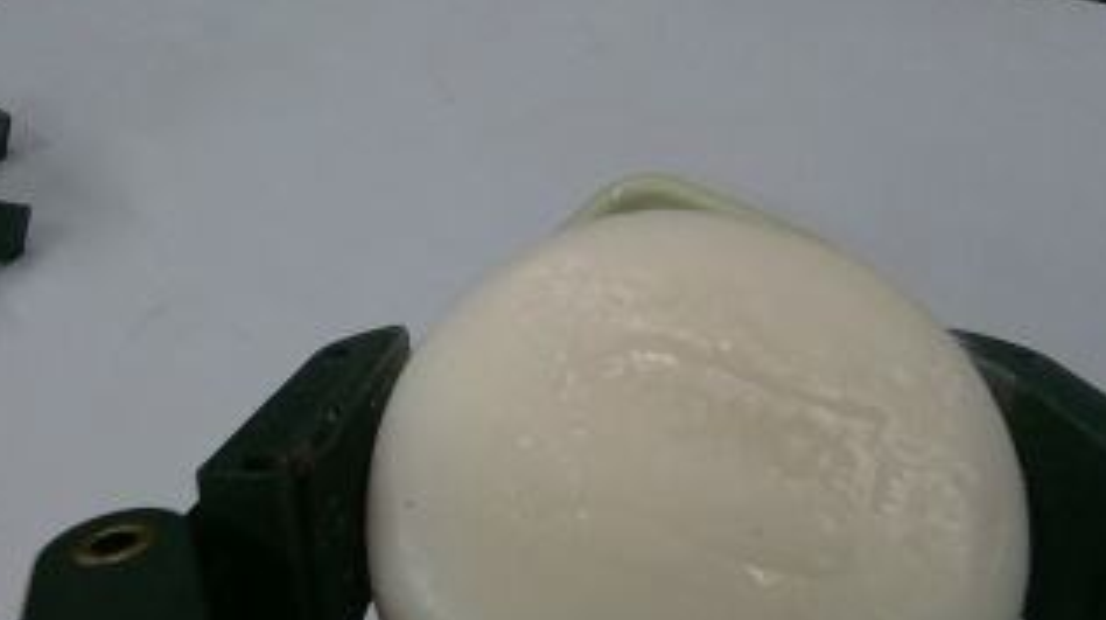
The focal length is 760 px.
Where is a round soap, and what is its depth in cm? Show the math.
Location: (698, 502)
Edge pixels: (372, 490), (1020, 490)
Apparent size = 1020 - 372 = 648 px
True size ~ 6.1 cm
Depth = focal length * true size / apparent size = 760 * 6.1 / 648 = 7.2 cm
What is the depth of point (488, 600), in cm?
6.6
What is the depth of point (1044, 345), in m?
0.220
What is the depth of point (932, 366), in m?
0.075
